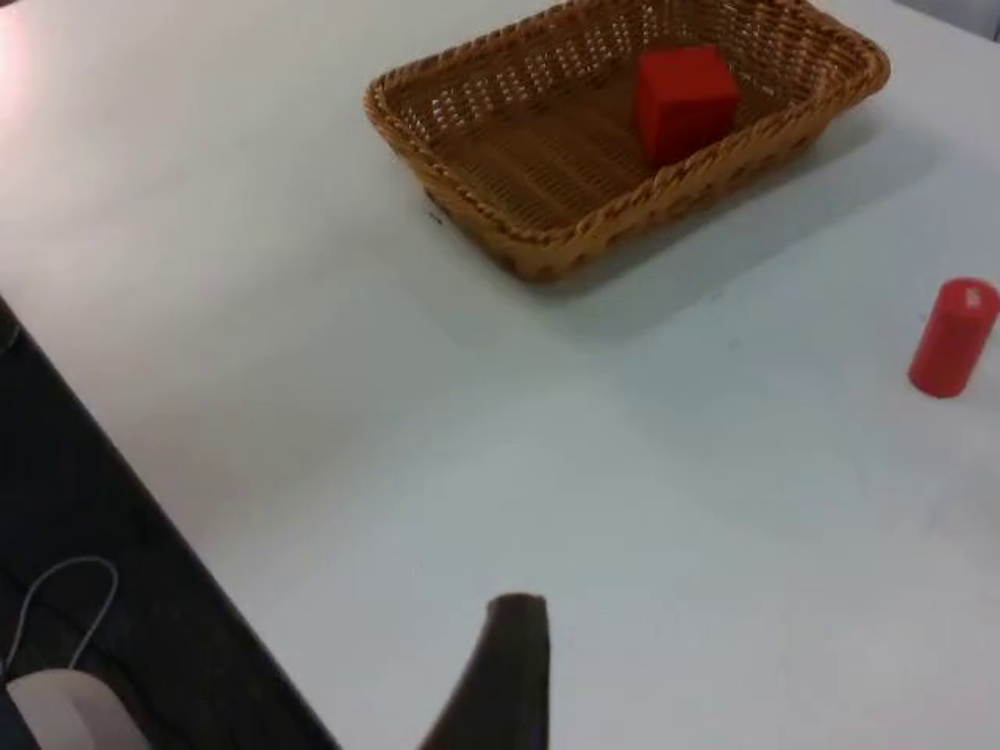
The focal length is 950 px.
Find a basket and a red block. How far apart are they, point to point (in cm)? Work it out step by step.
Basket: pixel (511, 124), depth: about 64.9 cm
Red block: pixel (685, 94), depth: about 57.1 cm
Gap across the image: about 10.2 cm
Depth gap = 64.9 - 57.1 = 7.8 cm
Distance = sqrt(gap across the image^2 + depth gap^2) = sqrt(10.2^2 + 7.8^2) = 12.8 cm
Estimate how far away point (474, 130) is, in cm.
63.9
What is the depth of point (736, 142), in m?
0.549
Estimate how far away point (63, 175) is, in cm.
65.7
